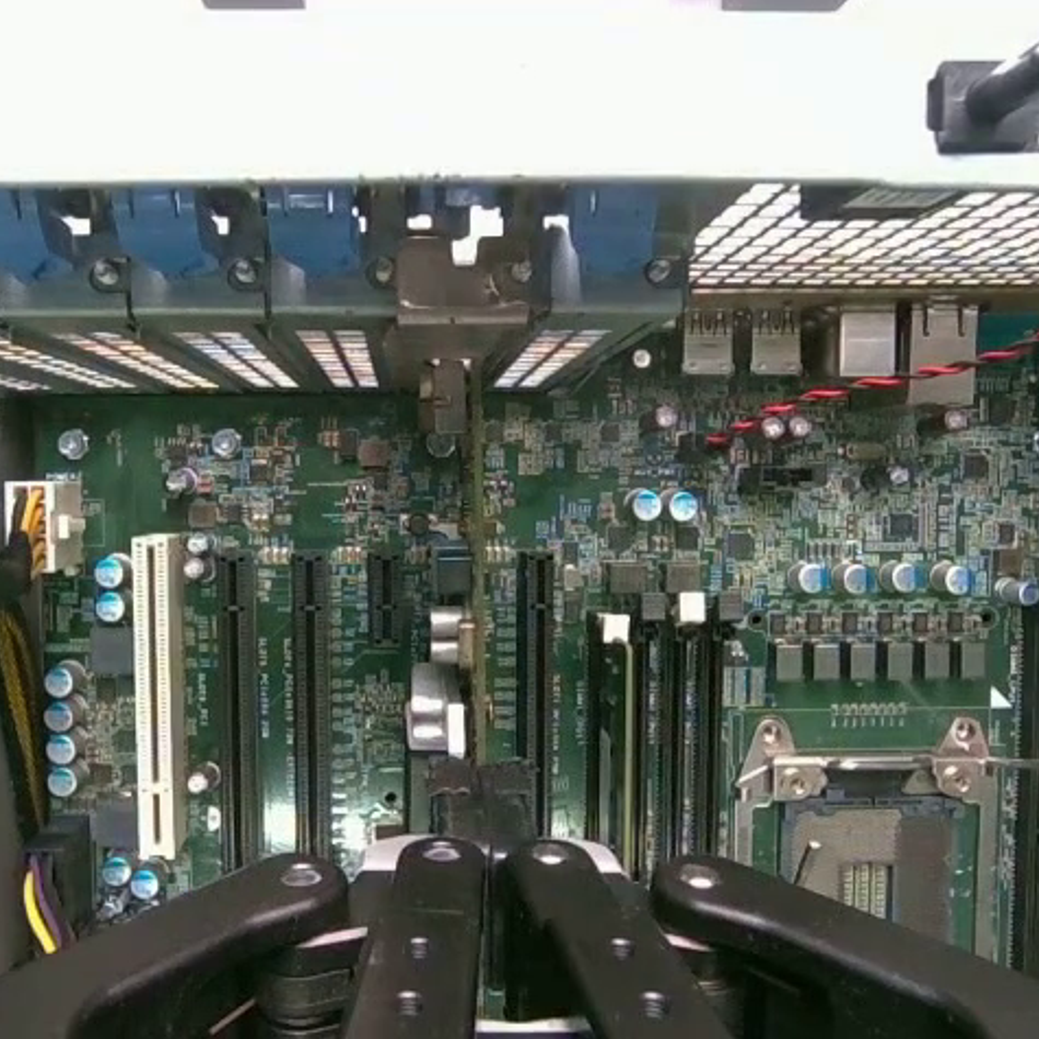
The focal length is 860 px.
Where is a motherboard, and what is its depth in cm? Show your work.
Position in the image: (746, 646)
Endpoints: (44, 613), (1025, 656)
Apparent span = sqrt((1025 - 44)^2 + (656 - 613)^2) = 982 px
Real span: about 27.5 cm
Distance = focal length * real span / apparent span = 860 * 27.5 / 982 = 24.1 cm
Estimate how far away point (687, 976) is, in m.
0.080
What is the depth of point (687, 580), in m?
0.233
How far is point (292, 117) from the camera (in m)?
0.085
